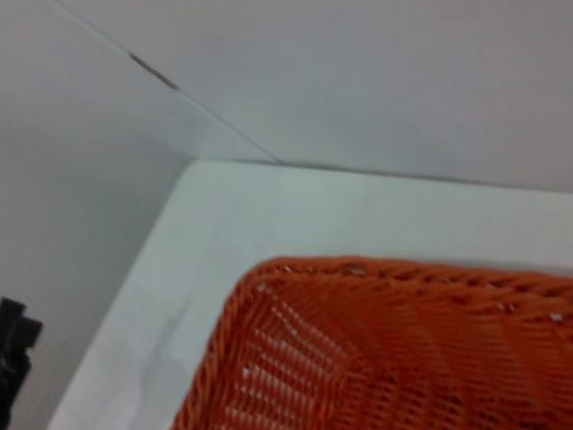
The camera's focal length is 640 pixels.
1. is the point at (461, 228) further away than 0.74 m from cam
no
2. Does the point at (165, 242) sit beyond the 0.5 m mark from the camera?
yes
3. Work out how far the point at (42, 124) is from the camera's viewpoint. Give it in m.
0.736 m
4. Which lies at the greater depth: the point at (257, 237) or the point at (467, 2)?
the point at (257, 237)
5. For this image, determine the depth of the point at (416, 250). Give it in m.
0.422 m
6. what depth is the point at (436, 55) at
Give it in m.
0.282 m
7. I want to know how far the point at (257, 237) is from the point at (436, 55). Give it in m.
0.313 m
